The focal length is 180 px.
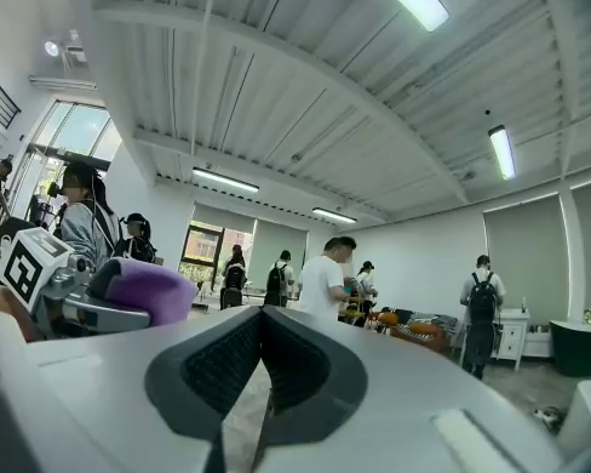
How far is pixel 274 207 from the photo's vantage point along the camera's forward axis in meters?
5.173

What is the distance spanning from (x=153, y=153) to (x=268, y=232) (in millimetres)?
3544

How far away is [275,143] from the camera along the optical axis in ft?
7.812

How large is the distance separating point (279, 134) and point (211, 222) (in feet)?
10.709

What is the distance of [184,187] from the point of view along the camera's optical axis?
401.9cm

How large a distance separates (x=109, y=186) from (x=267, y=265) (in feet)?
15.679

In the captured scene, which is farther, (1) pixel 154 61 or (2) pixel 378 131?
(2) pixel 378 131

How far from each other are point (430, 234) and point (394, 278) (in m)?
1.311

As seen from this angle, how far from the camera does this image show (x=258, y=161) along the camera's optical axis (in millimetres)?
2855

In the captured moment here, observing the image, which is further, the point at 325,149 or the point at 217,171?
the point at 217,171

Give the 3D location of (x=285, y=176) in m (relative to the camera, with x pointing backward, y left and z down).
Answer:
(-3.162, 0.168, -1.071)

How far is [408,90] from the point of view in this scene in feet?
4.340

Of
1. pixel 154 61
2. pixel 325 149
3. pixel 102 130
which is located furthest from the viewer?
pixel 102 130

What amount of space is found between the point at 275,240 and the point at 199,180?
2.698 m

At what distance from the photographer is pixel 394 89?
1.355 metres

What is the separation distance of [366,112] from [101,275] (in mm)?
2019

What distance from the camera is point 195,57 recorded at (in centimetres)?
106.3

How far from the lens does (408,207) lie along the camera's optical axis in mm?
4013

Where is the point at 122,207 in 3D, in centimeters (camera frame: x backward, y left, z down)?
(-323.1, 416.3, -60.3)

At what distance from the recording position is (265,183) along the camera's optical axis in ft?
12.110

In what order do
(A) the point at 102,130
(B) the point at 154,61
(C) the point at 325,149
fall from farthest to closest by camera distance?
(A) the point at 102,130, (C) the point at 325,149, (B) the point at 154,61

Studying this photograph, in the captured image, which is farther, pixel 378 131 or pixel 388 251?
pixel 388 251

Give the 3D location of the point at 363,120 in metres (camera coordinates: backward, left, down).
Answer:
(-1.825, -0.821, -1.278)
